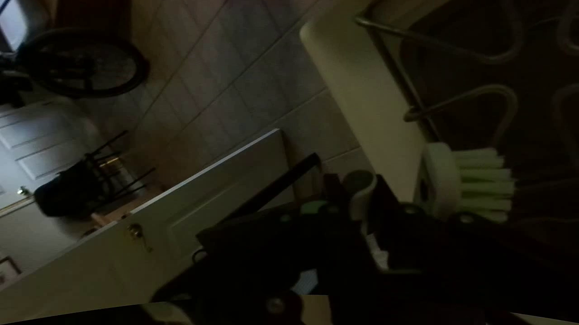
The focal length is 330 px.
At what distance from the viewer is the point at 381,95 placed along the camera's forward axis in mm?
346

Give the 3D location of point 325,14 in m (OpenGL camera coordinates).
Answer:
(0.035, 0.154, -0.341)

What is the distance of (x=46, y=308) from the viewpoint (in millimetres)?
1087

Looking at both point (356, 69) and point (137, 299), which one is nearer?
point (356, 69)

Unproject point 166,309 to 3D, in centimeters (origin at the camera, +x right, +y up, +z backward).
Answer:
(-3.0, -3.5, -7.9)

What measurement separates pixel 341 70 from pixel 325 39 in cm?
3.6

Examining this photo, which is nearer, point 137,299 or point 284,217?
point 284,217

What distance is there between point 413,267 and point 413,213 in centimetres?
2.4

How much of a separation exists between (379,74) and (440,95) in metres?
0.063

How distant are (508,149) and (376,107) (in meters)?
0.127

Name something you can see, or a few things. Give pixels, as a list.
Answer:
- brush [440,183]

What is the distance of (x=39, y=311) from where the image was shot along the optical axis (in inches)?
42.26

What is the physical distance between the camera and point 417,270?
10.1 cm

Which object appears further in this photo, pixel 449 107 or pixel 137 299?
pixel 137 299

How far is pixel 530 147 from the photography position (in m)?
0.281

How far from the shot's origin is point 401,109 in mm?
339

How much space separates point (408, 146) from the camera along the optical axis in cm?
35.1

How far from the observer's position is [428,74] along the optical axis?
12.05 inches
